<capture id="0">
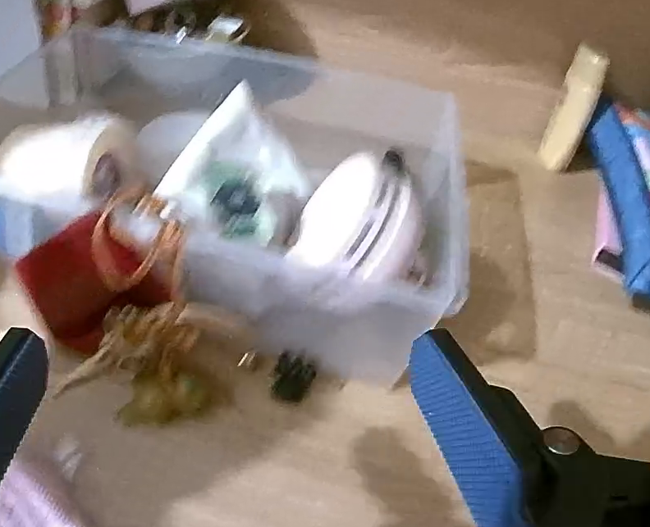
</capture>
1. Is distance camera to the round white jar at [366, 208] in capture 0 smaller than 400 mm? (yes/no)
yes
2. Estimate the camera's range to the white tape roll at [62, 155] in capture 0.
212 mm
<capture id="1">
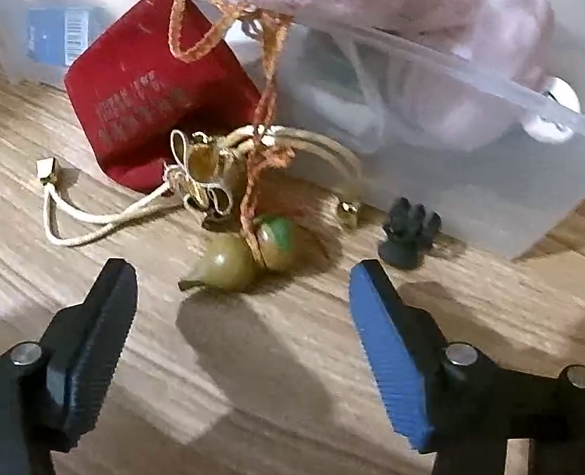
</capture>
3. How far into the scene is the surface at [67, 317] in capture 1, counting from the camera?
85 mm
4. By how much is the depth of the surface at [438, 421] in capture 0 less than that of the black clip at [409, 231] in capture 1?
37 mm
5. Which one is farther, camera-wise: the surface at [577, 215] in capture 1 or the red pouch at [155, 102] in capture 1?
the surface at [577, 215] in capture 1
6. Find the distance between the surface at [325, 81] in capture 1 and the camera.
114 mm
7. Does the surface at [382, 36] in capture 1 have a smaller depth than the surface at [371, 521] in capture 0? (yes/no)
yes
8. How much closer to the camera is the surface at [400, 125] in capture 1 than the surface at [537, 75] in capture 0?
254 mm
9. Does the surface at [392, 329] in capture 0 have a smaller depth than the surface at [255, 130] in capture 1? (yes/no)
no
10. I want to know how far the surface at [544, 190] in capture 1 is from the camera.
117 mm
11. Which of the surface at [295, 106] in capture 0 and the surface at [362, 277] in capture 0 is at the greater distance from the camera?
the surface at [295, 106] in capture 0
